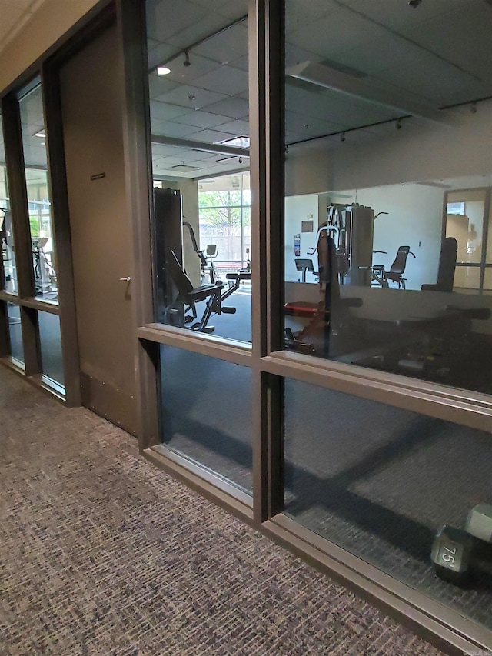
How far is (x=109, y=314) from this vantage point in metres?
3.32

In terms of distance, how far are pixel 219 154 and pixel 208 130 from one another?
0.41 metres

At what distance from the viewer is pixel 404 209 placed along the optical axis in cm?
710

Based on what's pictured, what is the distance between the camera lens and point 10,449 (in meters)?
3.03

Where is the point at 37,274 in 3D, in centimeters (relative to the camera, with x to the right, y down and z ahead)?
(-211, -54, 447)

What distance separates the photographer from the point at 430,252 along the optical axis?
22.7 feet

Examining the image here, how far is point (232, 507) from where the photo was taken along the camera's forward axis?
7.40 ft

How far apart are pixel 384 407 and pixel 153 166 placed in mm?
2572

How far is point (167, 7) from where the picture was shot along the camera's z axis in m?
2.97

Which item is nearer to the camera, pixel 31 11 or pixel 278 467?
pixel 278 467

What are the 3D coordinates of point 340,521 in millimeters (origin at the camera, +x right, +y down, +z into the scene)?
(473, 965, 2207)

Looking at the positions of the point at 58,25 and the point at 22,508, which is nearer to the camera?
the point at 22,508

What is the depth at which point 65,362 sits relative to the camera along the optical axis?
3738 mm

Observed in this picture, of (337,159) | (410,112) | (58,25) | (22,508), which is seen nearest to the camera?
(22,508)

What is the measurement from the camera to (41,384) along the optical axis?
429 cm

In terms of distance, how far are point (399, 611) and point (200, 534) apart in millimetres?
924

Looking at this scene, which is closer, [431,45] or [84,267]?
[84,267]

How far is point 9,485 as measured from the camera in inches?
101

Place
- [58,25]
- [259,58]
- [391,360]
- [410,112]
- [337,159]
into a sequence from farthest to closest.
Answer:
1. [337,159]
2. [410,112]
3. [391,360]
4. [58,25]
5. [259,58]

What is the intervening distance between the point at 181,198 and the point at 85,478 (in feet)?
8.36

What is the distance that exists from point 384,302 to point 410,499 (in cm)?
478

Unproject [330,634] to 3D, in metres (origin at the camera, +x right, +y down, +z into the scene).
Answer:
(0.30, 1.07, 1.54)

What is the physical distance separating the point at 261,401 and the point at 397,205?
6.12 m
